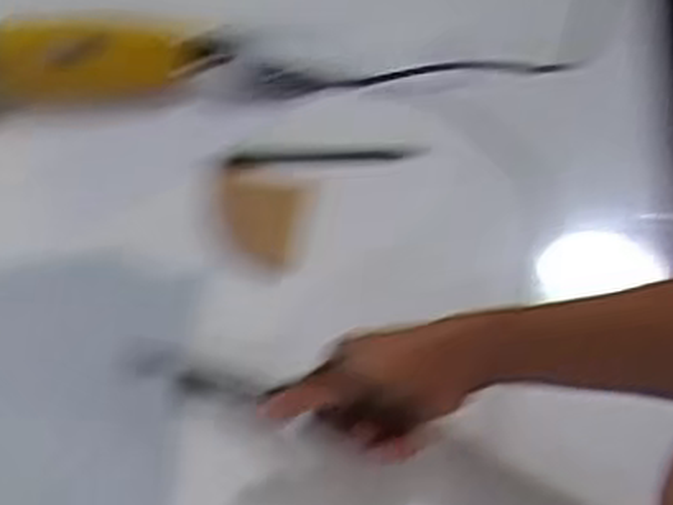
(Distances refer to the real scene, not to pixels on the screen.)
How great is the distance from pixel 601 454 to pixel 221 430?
0.831ft

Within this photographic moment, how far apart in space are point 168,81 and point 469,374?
0.382 meters

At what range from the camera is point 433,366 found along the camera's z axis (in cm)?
67.4

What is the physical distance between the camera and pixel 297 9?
3.821 feet

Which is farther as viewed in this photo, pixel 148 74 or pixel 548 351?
pixel 148 74

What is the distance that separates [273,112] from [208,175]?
0.079m

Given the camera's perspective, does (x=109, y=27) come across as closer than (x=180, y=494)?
No

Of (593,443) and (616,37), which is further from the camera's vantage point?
(616,37)

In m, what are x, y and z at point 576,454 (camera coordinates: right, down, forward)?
(0.158, 0.134, 0.730)

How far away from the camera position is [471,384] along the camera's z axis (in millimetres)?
690

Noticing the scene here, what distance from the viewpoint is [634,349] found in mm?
644

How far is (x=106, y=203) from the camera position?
853mm

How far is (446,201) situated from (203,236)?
19.9 cm

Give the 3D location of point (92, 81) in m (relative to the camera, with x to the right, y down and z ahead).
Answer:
(-0.200, -0.141, 0.880)

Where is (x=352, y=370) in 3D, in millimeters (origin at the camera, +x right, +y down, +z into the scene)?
(10, 75, 688)

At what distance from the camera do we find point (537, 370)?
66.6 centimetres

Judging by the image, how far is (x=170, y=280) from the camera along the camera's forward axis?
0.849 meters

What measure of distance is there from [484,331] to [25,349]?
1.146 feet

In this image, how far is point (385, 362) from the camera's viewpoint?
2.241 ft

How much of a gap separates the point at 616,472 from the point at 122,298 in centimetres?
38.2

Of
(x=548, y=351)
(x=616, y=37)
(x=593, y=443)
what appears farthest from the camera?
(x=616, y=37)

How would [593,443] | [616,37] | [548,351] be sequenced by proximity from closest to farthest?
[548,351] → [593,443] → [616,37]

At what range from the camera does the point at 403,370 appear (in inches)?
26.71
